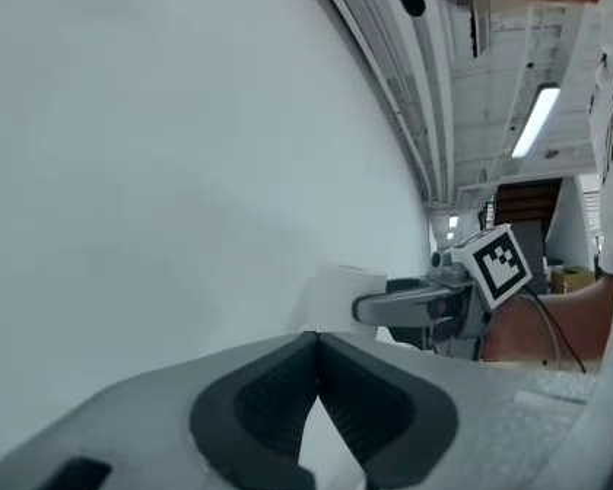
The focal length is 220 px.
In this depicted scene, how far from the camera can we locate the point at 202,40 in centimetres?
29.3

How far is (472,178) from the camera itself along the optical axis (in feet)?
10.27

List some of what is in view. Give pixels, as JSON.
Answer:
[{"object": "roll", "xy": [340, 299]}]

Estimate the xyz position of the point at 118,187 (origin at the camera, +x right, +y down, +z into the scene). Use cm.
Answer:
(-23.8, -6.8, 22.6)

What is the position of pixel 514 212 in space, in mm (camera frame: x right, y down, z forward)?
(3967, -563, 3195)

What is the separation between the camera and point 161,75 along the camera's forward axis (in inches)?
9.80

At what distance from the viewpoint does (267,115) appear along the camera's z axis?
1.488 ft

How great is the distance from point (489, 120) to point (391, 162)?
1673 mm

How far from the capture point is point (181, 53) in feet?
0.88

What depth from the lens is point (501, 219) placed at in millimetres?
3460

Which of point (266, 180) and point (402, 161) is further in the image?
point (402, 161)

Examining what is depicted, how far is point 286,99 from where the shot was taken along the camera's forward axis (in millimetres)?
513

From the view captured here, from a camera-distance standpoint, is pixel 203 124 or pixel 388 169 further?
pixel 388 169

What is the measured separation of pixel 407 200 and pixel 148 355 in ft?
8.06

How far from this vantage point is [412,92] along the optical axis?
146.0 centimetres

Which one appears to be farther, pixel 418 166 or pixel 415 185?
pixel 415 185

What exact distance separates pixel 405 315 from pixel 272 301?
1.034 ft

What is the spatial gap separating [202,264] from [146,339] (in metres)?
0.13
